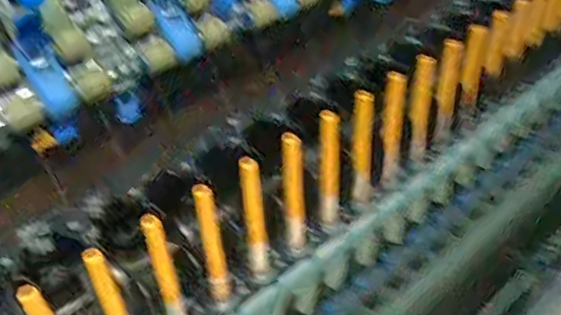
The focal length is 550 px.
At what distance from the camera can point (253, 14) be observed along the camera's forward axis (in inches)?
24.30

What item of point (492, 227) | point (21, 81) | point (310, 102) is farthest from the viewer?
point (492, 227)

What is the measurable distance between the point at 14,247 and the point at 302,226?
0.389 meters

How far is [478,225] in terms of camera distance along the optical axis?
1.108 metres

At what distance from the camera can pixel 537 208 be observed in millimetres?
1083

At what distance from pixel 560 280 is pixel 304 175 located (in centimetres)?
79.1

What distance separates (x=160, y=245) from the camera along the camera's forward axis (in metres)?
0.628

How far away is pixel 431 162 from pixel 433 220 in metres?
0.119

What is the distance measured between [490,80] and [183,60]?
64.4 cm

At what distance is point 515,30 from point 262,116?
0.543 meters

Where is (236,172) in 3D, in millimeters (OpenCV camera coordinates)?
(-54, 18, 680)

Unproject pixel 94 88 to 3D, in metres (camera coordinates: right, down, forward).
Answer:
(-0.179, -0.067, 0.533)

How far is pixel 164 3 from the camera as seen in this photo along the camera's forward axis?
0.559m

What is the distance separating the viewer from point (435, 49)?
2.782ft

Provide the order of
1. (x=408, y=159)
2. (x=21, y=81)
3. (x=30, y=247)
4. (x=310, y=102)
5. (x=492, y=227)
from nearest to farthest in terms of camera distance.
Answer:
(x=21, y=81) < (x=30, y=247) < (x=310, y=102) < (x=408, y=159) < (x=492, y=227)

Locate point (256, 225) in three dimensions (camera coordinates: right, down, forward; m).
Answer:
(-0.032, 0.091, 0.741)

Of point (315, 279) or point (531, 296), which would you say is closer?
point (315, 279)

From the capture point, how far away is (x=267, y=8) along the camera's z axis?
615 mm

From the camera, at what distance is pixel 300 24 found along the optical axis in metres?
0.644

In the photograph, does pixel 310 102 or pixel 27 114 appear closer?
pixel 27 114

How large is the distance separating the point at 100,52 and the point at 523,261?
0.967 m

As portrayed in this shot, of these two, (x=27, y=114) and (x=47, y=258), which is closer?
(x=27, y=114)

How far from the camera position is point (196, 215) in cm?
65.0
